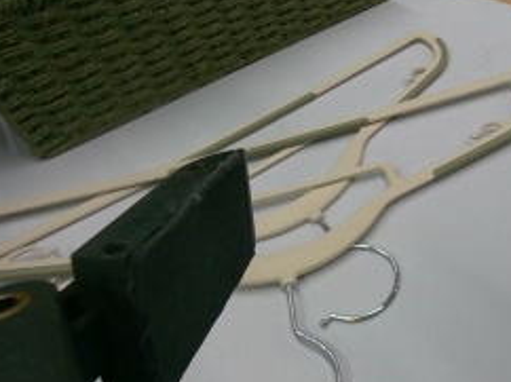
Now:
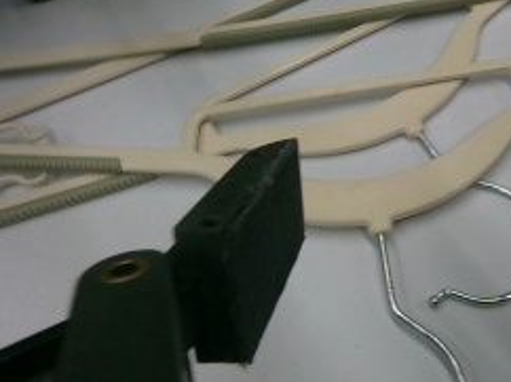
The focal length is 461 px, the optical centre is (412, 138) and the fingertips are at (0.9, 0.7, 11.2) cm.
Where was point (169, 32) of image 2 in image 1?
[144, 170]
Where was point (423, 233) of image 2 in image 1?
[319, 283]
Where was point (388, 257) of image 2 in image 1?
[293, 299]
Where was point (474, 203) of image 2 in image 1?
[354, 259]
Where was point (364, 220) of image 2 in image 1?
[277, 277]
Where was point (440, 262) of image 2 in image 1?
[329, 299]
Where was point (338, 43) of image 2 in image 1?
[266, 164]
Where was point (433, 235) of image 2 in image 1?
[326, 283]
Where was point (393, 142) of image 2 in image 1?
[302, 226]
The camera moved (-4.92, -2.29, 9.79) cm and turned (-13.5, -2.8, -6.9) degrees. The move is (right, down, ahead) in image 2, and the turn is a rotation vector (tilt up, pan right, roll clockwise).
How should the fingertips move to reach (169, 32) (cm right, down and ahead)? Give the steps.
In image 1: (144, 170)
Lens distortion: small
Corrected for the turn = (144, 170) rotated by (13.5, 2.8, 6.9) degrees = (173, 30)
Parallax in x = 173 - 169 = 4 px, too small to triangulate
Depth ≈ 24.8 cm
Right of the camera ≈ -13.2 cm
Down from the camera ≈ -5.8 cm
From the fingertips = (right, down, depth) - fingertips = (-13.2, -5.8, 24.8) - (0.9, 0.7, 11.2) = (-14.1, -6.5, 13.6) cm
Is that point where the fingertips would close? no
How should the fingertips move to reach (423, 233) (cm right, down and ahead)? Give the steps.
In image 1: (319, 283)
Lens distortion: small
Corrected for the turn = (319, 283) rotated by (13.5, 2.8, 6.9) degrees = (336, 159)
Parallax in x = 336 - 423 = -87 px
Pixels from centre = 336 - 412 = -76 px
Depth = (focal length * move right - pixels from centre * move ahead) / parallax = (461 * (-4.92) - (-76) * 9.79) / (-87) = (-2268.12 - (-744.04)) / (-87) = -1524.08 / (-87) = 17.5 cm
Right of the camera = (x - centre x) * depth / focal length = (423 - 412) * 17.5 / 461 = 0.4 cm
Down from the camera = (y - centre y) * depth / focal length = (233 - 138) * 17.5 / 461 = 3.6 cm
From the fingertips = (right, down, depth) - fingertips = (0.4, 3.6, 17.5) - (0.9, 0.7, 11.2) = (-0.5, 2.9, 6.3) cm
Is that point where the fingertips would close? no
